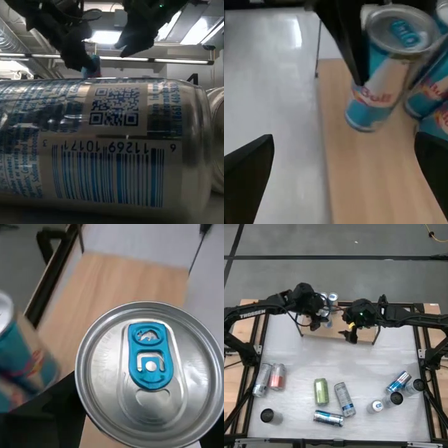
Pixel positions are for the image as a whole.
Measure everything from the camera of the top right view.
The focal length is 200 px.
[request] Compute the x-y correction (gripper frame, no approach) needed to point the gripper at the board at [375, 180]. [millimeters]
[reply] 60mm right, then 133mm down
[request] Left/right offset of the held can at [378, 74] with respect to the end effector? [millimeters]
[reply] 32mm right
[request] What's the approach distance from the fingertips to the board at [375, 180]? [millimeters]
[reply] 134mm
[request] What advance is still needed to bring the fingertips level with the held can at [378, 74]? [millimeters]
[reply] 67mm
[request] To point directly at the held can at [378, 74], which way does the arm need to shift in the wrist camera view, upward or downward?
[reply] up
